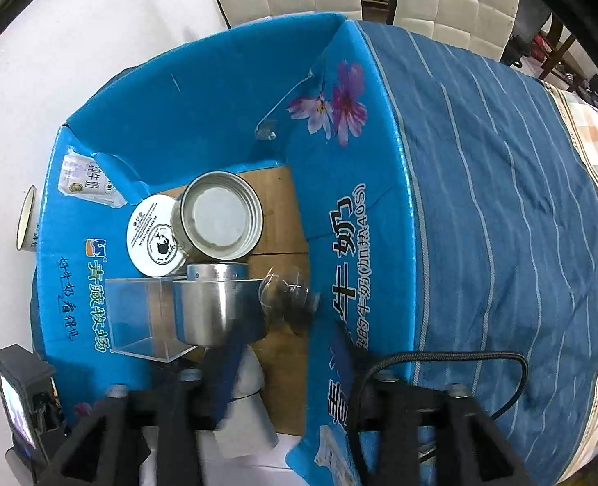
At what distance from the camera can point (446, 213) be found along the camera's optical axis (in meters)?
0.199

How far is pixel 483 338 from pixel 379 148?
20.5 centimetres

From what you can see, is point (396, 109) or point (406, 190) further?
point (396, 109)

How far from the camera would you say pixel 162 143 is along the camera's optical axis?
0.185 m

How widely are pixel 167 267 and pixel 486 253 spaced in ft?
0.914

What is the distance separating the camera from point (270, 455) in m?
0.176

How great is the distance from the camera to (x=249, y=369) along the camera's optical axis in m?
0.186

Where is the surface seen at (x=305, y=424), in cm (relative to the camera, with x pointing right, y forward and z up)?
(0.8, 18.9, -16.6)

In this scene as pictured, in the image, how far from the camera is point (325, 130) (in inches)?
6.00

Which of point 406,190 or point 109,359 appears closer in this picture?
point 406,190

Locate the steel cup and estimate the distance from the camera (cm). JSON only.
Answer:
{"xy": [219, 307], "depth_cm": 14.9}

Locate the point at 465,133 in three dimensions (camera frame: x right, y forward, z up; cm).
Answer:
(17.5, 20.5, 11.8)

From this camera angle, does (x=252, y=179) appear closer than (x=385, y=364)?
No

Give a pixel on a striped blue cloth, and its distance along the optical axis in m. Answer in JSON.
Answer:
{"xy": [494, 209], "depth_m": 0.193}

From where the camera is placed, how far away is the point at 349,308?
5.37 inches

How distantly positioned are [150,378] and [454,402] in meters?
0.273

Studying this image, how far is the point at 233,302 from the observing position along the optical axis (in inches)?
6.01

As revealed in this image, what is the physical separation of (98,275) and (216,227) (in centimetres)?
13.5

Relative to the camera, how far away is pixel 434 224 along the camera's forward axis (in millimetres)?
198
